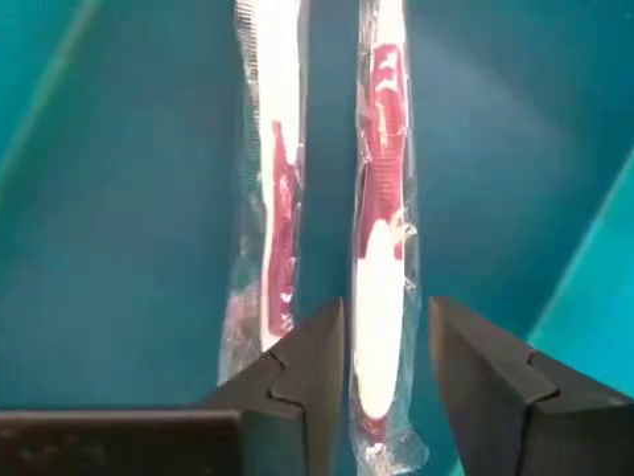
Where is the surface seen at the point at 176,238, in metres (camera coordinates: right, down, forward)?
(-0.039, 0.000, 0.124)

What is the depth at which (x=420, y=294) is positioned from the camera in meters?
0.133

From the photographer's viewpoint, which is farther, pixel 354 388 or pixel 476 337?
pixel 354 388

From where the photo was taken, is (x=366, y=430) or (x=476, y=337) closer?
(x=476, y=337)

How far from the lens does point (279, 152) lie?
4.51 inches

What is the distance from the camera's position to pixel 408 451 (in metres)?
0.135

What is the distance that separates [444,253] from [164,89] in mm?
94

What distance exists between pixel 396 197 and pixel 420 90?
0.034 m

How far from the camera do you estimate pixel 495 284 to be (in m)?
0.136

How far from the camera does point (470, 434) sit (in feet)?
0.250

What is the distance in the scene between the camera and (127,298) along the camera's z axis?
0.125 metres

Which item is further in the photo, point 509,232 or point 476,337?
point 509,232

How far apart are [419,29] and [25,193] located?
0.384ft

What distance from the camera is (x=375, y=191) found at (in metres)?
0.116

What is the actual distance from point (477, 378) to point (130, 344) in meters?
0.097

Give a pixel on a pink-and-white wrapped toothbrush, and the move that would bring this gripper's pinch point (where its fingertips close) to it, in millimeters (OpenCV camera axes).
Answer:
(381, 198), offset (-2, -29, 8)

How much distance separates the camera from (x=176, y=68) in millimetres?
119

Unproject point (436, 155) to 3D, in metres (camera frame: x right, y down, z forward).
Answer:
(0.036, -0.025, 0.127)
